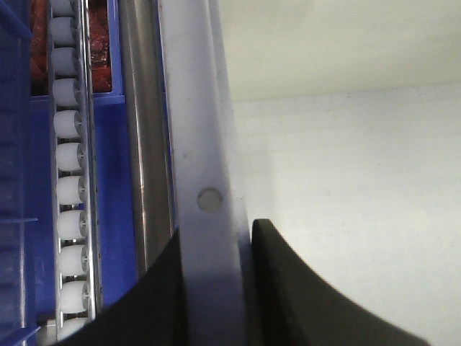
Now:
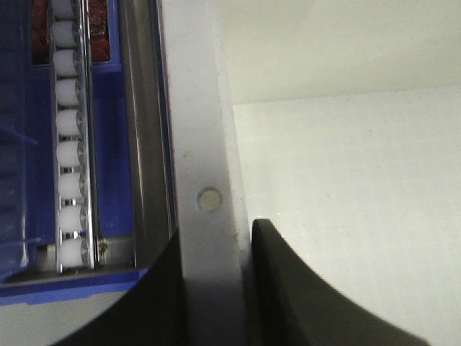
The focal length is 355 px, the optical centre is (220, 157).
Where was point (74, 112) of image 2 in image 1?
[75, 145]
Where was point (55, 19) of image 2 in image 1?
[54, 46]
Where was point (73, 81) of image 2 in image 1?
[74, 112]
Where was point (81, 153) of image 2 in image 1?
[82, 189]
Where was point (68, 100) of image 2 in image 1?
[68, 132]
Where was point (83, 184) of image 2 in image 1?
[84, 223]
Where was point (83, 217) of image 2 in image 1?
[84, 259]
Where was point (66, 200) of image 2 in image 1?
[66, 240]
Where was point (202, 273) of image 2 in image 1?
moved
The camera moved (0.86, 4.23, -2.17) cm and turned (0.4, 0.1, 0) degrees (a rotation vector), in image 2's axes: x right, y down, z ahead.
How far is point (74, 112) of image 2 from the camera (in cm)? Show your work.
Same point in image 1: (75, 145)
Lens distortion: small
Corrected for the turn = (75, 145) rotated by (-0.4, -0.1, 0) degrees = (74, 147)
Shift in y = 147 - 112 = 35 px
Pixels from centre = 147 - 157 = -10 px
Depth = (focal length * move down - pixels from centre * move ahead) / shift = (355 * 4.23 - (-10) * (-2.17)) / 35 = (1501.65 - 21.7) / 35 = 1479.95 / 35 = 42.3 cm
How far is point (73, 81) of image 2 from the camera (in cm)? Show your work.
Same point in image 1: (74, 112)
Lens distortion: small
Corrected for the turn = (74, 112) rotated by (-0.4, -0.1, 0) degrees = (73, 114)
Shift in y = 114 - 81 = 33 px
Pixels from centre = 114 - 157 = -43 px
Depth = (focal length * move down - pixels from centre * move ahead) / shift = (355 * 4.23 - (-43) * (-2.17)) / 33 = (1501.65 - 93.31) / 33 = 1408.34 / 33 = 42.7 cm
